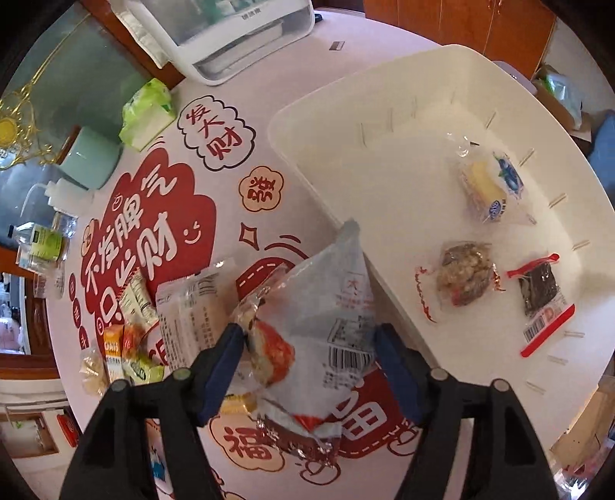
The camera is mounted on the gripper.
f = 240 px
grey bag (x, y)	(x=330, y=307)
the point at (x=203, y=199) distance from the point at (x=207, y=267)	8.3 cm.
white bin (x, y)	(x=384, y=127)
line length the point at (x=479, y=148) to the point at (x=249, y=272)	26.9 cm.
